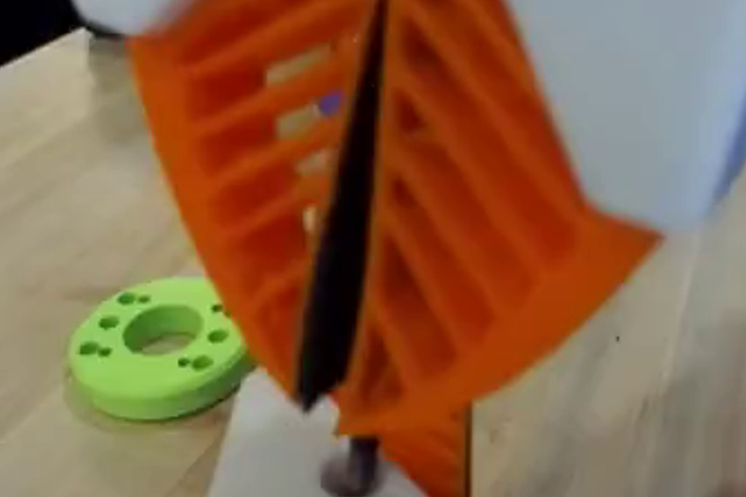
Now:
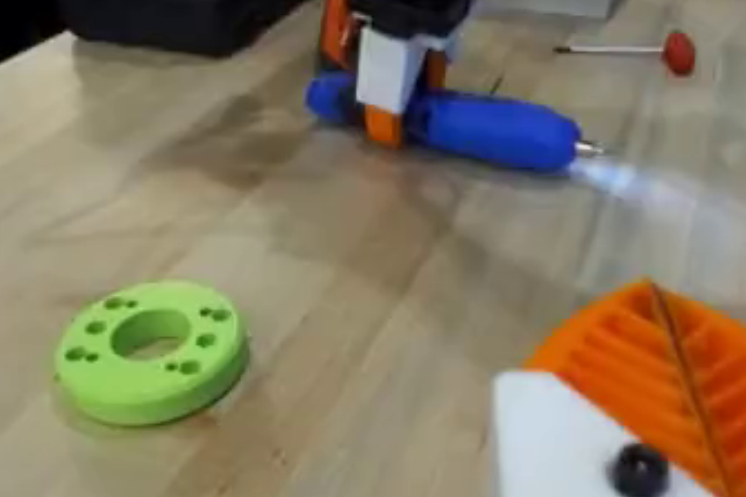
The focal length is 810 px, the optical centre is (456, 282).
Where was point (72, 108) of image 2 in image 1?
[87, 105]
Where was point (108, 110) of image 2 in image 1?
[121, 107]
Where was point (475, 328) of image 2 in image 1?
hidden
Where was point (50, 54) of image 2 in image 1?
[64, 51]
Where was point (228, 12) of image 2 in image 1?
hidden
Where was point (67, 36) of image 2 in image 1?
[82, 33]
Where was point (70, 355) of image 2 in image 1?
[82, 349]
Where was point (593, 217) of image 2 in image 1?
hidden
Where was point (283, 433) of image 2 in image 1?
hidden
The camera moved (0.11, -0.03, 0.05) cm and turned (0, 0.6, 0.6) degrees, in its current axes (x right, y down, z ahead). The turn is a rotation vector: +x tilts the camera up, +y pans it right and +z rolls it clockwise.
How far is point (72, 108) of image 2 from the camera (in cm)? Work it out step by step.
Match in image 1: (87, 105)
Lens distortion: small
Corrected for the turn = (87, 105) rotated by (0, -0.6, -0.6) degrees = (75, 108)
Shift in x = 75 − 72 = 3 px, too small to triangulate
Depth by eye ≈ 63.9 cm
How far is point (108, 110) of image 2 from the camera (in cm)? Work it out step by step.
Match in image 1: (121, 107)
Lens distortion: small
Corrected for the turn = (121, 107) rotated by (0, -0.6, -0.6) degrees = (109, 110)
Shift in x = 109 − 108 = 1 px, too small to triangulate
Depth by eye ≈ 63.6 cm
